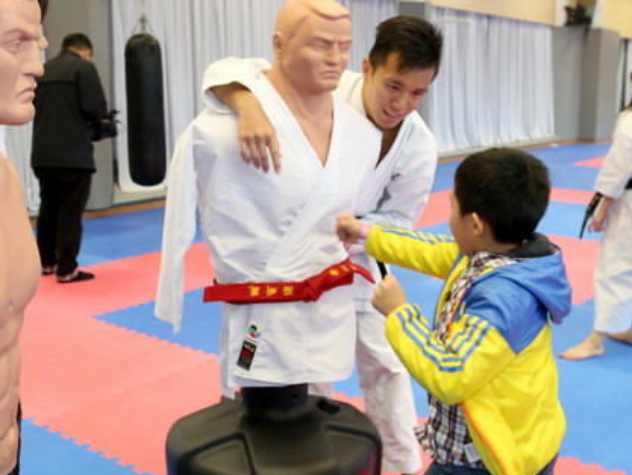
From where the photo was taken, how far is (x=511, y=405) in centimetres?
159

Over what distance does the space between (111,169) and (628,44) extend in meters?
14.5

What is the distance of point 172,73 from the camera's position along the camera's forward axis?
790 cm

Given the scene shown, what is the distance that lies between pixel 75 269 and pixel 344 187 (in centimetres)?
355

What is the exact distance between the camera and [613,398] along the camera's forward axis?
3384mm

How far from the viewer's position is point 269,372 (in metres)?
1.87

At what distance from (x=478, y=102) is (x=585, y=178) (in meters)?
3.30

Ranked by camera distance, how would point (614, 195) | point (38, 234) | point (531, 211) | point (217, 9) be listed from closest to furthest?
point (531, 211) < point (614, 195) < point (38, 234) < point (217, 9)

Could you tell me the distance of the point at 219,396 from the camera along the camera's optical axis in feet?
10.8

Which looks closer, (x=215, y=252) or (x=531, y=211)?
(x=531, y=211)

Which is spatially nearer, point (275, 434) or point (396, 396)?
point (275, 434)

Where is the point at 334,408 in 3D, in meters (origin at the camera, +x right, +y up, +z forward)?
(0.05, -0.44, 2.14)

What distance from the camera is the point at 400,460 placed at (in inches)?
97.8

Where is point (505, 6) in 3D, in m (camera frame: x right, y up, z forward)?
(3.03, 3.68, 13.00)

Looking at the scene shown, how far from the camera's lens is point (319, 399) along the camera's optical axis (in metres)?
2.13

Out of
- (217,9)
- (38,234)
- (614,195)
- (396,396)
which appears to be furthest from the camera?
(217,9)

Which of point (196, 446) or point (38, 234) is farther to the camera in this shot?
point (38, 234)

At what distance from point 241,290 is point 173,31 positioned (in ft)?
21.2

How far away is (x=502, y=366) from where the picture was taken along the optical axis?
4.98 ft

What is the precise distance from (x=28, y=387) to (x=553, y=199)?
6.23 meters

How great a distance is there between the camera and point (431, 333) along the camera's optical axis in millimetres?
1548

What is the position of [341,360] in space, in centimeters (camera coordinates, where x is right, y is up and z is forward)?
(6, -29, 194)

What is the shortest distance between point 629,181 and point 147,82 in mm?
2938
